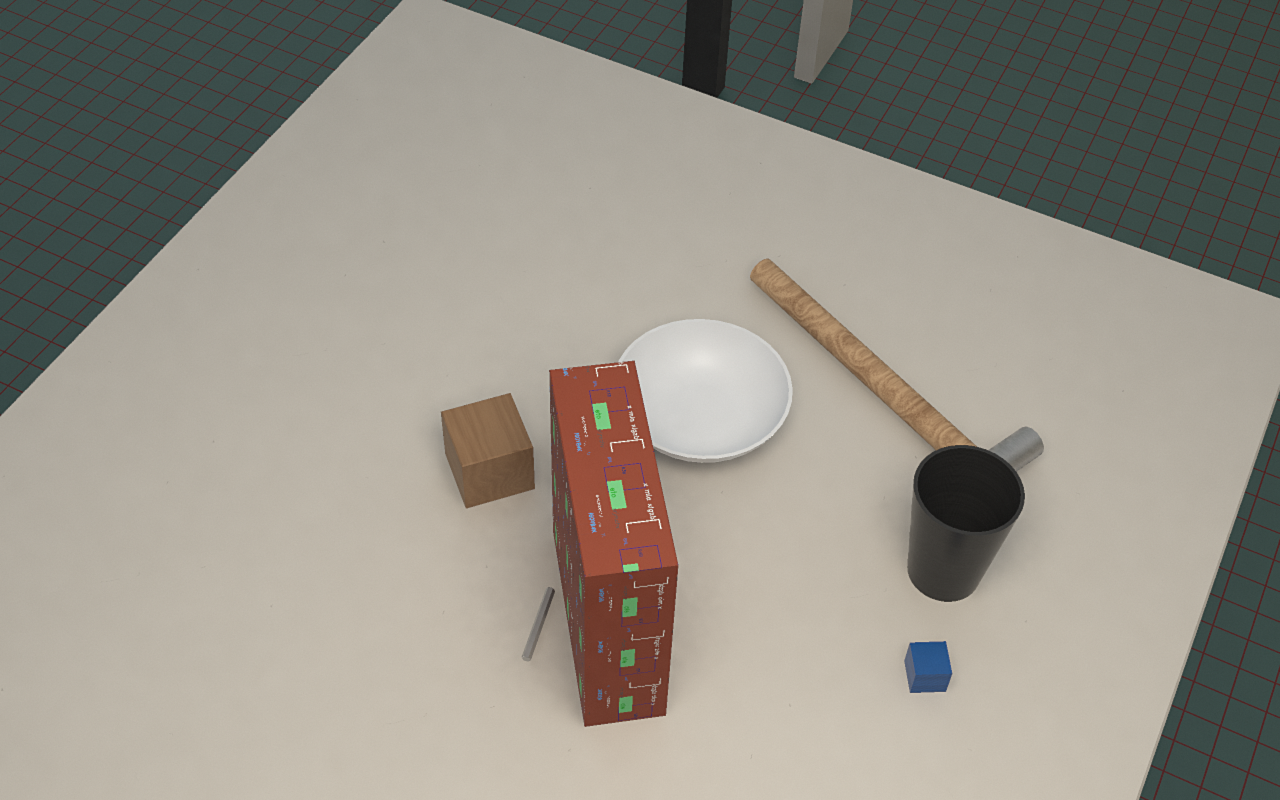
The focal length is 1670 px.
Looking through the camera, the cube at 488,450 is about 1.28m away.
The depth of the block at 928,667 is 1.21m.
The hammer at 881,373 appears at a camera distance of 1.38m.
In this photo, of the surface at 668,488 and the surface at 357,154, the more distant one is the surface at 357,154.
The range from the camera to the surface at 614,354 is 1.42m.
